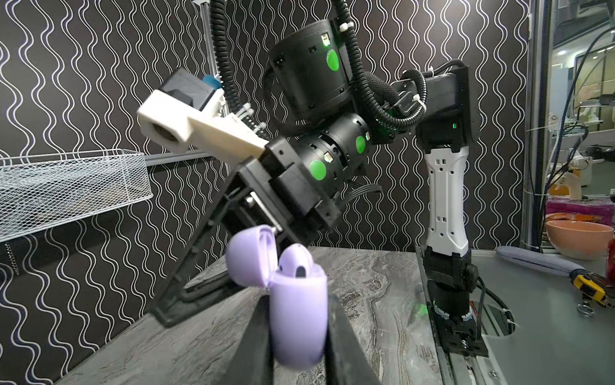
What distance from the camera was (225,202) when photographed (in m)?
0.13

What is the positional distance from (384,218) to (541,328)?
1.409 ft

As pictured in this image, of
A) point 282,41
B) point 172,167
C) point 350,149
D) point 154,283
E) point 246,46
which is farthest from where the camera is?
point 246,46

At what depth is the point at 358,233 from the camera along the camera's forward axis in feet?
2.83

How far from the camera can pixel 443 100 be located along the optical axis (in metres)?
0.34

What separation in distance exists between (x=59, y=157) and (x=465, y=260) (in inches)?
35.12

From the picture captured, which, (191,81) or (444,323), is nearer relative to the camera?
(191,81)

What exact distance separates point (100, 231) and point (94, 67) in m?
0.40

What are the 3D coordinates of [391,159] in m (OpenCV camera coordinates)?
(0.281, -0.106, 0.748)

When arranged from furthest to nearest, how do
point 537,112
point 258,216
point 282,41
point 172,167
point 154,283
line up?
point 172,167 > point 154,283 > point 537,112 > point 282,41 > point 258,216

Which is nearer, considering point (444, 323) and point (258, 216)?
point (258, 216)

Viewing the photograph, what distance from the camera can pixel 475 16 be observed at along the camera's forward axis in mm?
586

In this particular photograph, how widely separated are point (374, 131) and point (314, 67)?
86mm

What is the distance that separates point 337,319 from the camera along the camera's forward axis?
0.247 feet

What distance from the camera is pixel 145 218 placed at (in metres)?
0.67

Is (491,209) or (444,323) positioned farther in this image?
(491,209)

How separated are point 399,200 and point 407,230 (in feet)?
0.35

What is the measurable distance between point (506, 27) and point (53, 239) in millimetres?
1197

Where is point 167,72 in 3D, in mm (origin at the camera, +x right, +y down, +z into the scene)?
(-483, -387, 733)

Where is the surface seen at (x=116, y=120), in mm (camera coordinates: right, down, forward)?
(-534, -189, 598)

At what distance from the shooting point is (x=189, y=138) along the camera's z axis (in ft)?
0.49

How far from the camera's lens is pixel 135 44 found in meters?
0.64

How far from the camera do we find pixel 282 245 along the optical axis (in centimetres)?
13.5
